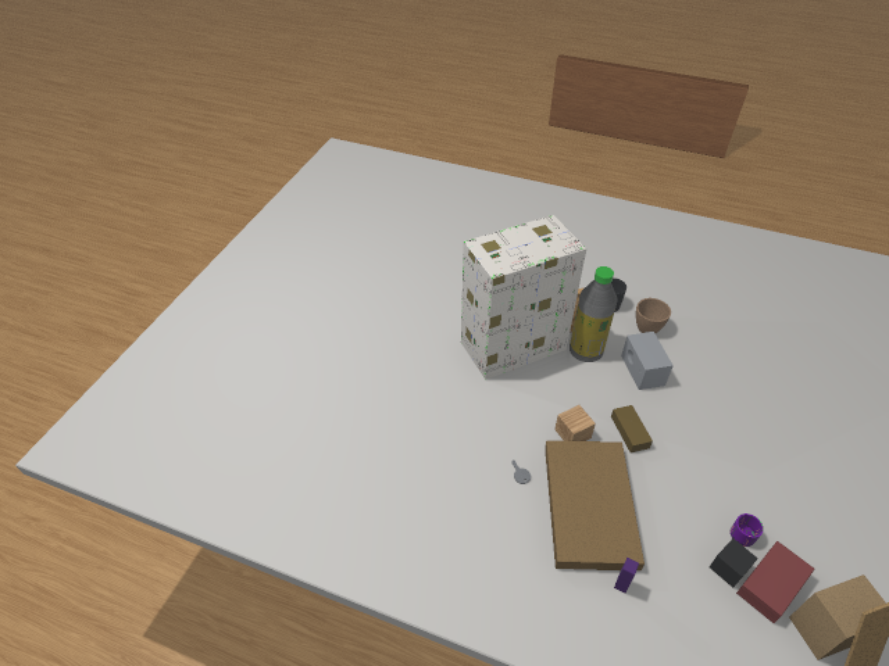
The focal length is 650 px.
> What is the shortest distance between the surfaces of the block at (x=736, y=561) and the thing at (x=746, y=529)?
2.2 cm
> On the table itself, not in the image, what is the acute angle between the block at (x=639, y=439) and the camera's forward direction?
15 deg
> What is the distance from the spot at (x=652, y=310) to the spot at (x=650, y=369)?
18.1 cm
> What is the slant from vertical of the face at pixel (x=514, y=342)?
0 deg
